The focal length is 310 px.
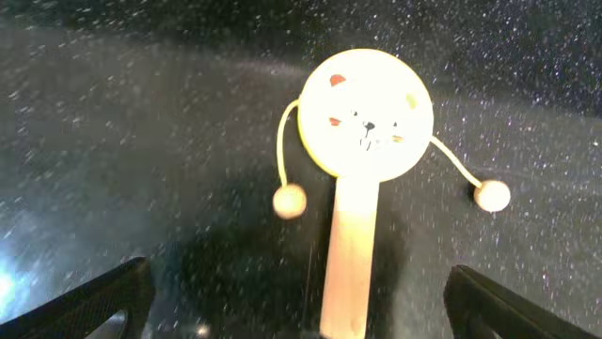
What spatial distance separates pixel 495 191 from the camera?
0.121m

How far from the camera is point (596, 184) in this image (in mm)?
138

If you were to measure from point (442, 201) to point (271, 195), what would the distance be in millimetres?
70

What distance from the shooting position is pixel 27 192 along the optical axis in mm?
106

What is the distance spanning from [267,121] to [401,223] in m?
0.066

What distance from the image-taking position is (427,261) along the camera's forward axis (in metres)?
0.122

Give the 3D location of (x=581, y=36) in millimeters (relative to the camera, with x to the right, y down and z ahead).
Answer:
(133, -64, 145)

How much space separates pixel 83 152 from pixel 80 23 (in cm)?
4.9

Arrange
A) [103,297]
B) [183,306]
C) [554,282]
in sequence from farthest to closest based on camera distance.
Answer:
[554,282], [183,306], [103,297]

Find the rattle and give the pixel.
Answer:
(366, 113)

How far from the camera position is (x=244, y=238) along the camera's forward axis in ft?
0.373

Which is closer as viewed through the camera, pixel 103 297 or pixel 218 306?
pixel 103 297

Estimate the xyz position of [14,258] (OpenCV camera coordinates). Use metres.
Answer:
(-0.095, 0.029, 0.103)

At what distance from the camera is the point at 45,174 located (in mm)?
107

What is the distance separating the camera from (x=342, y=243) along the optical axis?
0.109 m

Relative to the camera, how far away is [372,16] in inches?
5.12

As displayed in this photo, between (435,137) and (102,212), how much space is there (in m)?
0.131

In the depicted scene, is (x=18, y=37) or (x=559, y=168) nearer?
(x=18, y=37)
